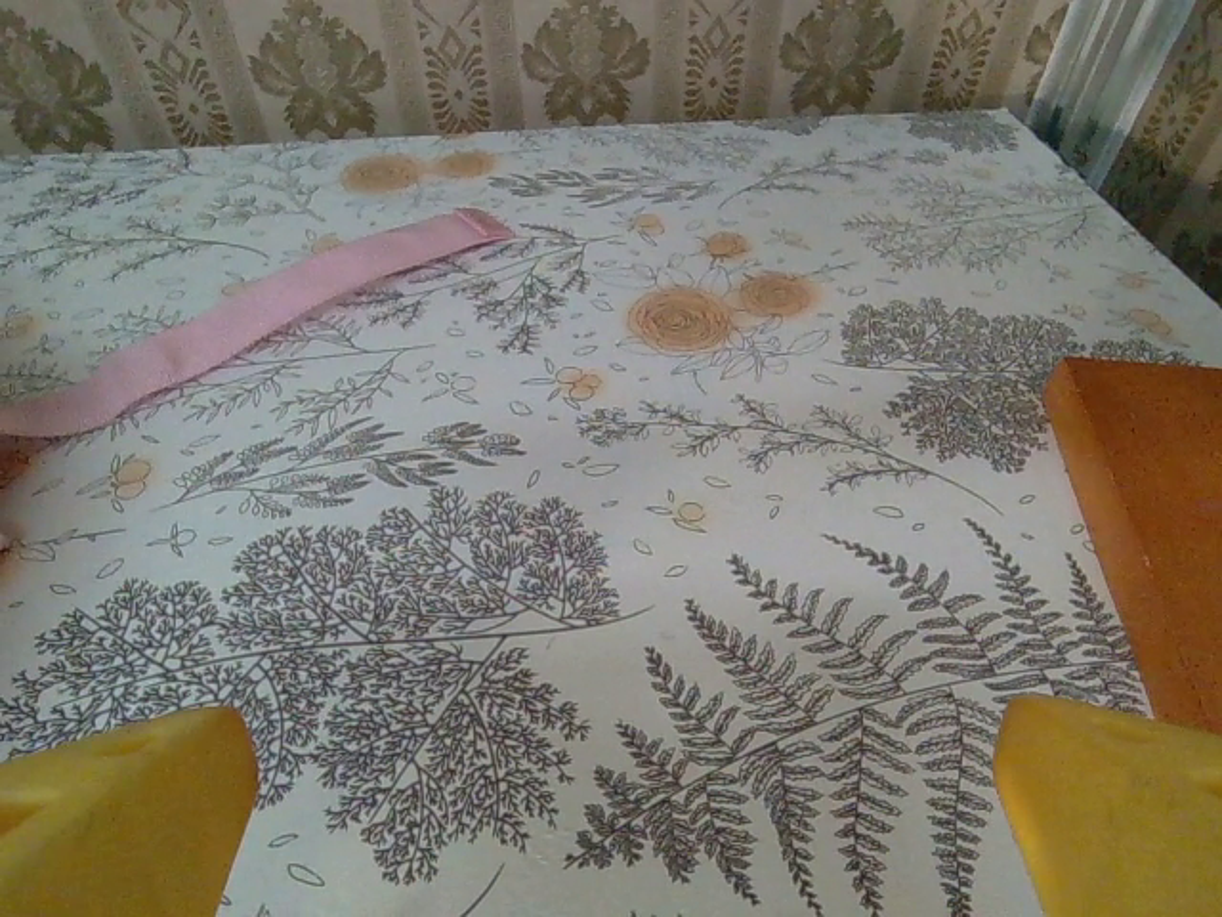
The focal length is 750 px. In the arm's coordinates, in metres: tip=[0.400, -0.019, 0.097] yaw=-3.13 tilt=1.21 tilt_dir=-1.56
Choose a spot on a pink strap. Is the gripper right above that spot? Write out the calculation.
Pink strap: pixel (249, 325)
Where the gripper would land: (627, 912)
Offset right in the image ≈ -0.137 m
Offset up in the image ≈ 0.191 m
Image right, in the arm's axes = (cos(yaw), sin(yaw)) = (cos(-3.13), sin(-3.13)) = (-1.000, -0.012)
Image up, in the arm's axes = (-sin(yaw), cos(yaw)) = (0.012, -1.000)
Move = offset right · image right + offset up · image up = -0.137 · (-1.000, -0.012) + 0.191 · (0.012, -1.000) = (0.139, -0.189) m
Goal = tip + move = (0.400, -0.019) + (0.139, -0.189) = (0.539, -0.208) m
Length of the move = √(0.139² + (-0.189)²) = 0.235 m
Lined up (within 0.02 m)? 0.235 ≥ 0.02, so no
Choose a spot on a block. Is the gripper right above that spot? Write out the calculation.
Block: pixel (1146, 514)
Where the gripper would land: (627, 912)
Offset right in the image ≈ 0.144 m
Offset up in the image ≈ 0.088 m
Image right, in the arm's axes = (cos(yaw), sin(yaw)) = (cos(-3.13), sin(-3.13)) = (-1.000, -0.012)
Image up, in the arm's axes = (-sin(yaw), cos(yaw)) = (0.012, -1.000)
Move = offset right · image right + offset up · image up = 0.144 · (-1.000, -0.012) + 0.088 · (0.012, -1.000) = (-0.143, -0.090) m
Goal = tip + move = (0.400, -0.019) + (-0.143, -0.090) = (0.257, -0.109) m
Length of the move = √((-0.143)² + (-0.090)²) = 0.169 m
Lined up (within 0.02 m)? 0.169 ≥ 0.02, so no
